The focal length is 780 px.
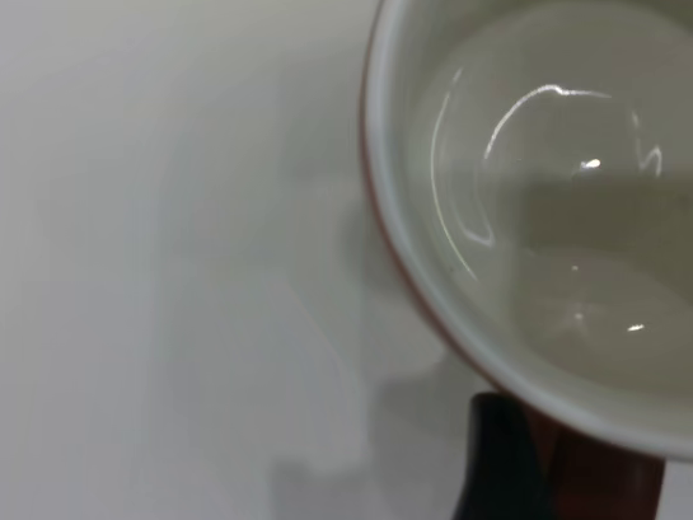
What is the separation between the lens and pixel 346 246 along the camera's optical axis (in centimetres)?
19.6

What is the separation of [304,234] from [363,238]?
0.01m

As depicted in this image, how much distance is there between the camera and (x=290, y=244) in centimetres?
19.8

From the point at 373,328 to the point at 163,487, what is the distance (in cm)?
7.1

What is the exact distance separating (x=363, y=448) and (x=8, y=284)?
4.08 inches

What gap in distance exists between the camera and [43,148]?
20.9 centimetres

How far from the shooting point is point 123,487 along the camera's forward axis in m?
0.21

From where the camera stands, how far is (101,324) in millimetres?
209

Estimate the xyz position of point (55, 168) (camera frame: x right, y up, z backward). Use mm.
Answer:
(-76, 24, -209)

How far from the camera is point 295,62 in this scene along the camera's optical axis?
197mm

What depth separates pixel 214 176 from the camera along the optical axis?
20.2 cm

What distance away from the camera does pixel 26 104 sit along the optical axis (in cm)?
21.0

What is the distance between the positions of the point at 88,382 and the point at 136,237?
41 mm

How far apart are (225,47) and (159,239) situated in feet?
0.17

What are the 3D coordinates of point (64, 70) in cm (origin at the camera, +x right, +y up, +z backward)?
(-7.3, 4.9, -20.8)

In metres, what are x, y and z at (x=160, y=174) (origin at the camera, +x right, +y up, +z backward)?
(-0.048, 0.022, -0.205)

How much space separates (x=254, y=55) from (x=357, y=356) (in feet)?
0.27

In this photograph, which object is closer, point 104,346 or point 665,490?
point 665,490

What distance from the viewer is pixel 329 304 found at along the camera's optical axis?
197mm

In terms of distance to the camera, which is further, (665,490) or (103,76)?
(103,76)
